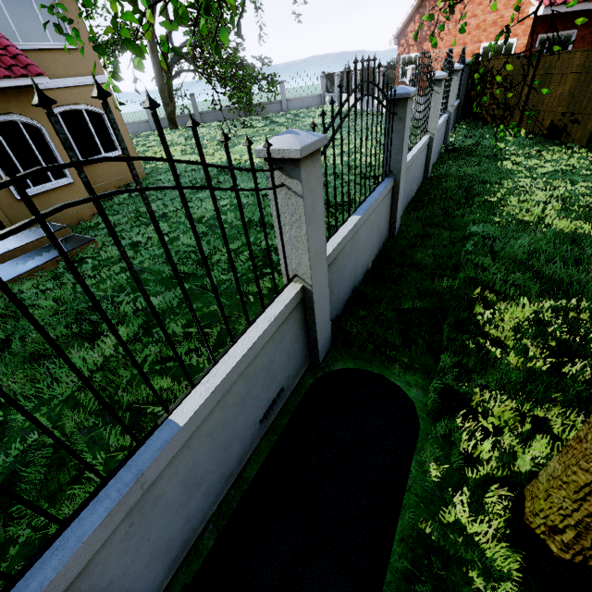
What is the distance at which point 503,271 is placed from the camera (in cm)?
464

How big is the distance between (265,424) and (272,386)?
42 cm

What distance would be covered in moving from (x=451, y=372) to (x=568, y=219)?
16.0 ft

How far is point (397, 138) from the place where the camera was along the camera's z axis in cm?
515

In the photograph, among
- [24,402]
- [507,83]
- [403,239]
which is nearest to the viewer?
[24,402]

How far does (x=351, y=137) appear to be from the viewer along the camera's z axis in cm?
1395

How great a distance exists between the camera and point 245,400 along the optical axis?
2.61 m

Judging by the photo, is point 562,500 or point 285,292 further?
point 285,292

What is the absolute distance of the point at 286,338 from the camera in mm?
3049

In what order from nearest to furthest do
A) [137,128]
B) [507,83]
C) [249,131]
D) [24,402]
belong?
[24,402] < [507,83] < [249,131] < [137,128]

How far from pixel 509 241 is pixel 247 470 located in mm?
5672

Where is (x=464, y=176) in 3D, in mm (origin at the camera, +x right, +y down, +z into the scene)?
(4821, -3421, 8453)

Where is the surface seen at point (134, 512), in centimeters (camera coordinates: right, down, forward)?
(-97, 130, 177)

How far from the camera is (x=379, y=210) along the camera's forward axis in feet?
17.0

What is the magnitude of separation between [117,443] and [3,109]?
8185 mm

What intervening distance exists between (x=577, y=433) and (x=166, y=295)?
4975mm

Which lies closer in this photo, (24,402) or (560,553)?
(560,553)

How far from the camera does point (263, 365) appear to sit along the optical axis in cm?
275

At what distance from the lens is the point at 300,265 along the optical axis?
9.68 ft

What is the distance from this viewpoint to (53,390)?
351cm

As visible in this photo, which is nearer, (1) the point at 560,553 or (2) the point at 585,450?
(2) the point at 585,450

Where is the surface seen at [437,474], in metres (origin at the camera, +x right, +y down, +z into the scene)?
(1.19, 1.49, 2.47)

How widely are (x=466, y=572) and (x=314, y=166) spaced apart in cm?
327
